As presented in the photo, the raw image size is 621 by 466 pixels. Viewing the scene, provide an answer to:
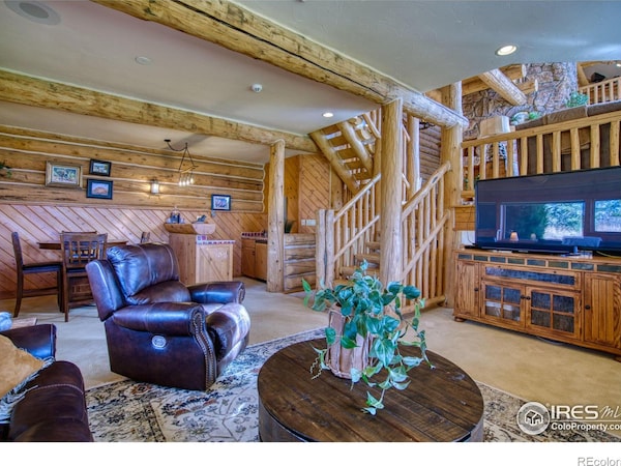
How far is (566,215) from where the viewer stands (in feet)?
9.94

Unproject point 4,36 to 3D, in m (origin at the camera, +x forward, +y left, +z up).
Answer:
(2.63, 2.51, 1.61)

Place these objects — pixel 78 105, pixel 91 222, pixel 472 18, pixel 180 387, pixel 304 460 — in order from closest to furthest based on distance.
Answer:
1. pixel 304 460
2. pixel 180 387
3. pixel 472 18
4. pixel 78 105
5. pixel 91 222

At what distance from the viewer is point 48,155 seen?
498cm

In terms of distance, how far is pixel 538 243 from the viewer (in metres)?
3.19

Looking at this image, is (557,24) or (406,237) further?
(406,237)

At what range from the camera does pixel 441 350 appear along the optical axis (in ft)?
9.02

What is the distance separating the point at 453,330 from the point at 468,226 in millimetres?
1448

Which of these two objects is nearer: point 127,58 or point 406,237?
point 127,58

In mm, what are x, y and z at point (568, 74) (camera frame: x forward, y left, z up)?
(7902, -6443, 3967)

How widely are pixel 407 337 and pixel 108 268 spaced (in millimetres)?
2475

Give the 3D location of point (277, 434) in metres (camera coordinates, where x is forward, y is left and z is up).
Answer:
(1.08, 0.11, -0.68)

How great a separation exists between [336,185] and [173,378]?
4.76m

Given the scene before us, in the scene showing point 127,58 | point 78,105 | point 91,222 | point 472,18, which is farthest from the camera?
point 91,222

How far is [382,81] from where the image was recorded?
11.2 ft

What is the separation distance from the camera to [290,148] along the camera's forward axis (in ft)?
18.4

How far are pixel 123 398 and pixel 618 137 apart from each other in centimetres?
455

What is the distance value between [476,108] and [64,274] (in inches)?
379

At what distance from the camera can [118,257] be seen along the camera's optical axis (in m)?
2.28

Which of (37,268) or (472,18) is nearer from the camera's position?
(472,18)

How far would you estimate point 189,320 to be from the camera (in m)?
1.89

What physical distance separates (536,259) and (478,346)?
1019mm

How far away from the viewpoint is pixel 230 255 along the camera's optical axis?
5.10 m
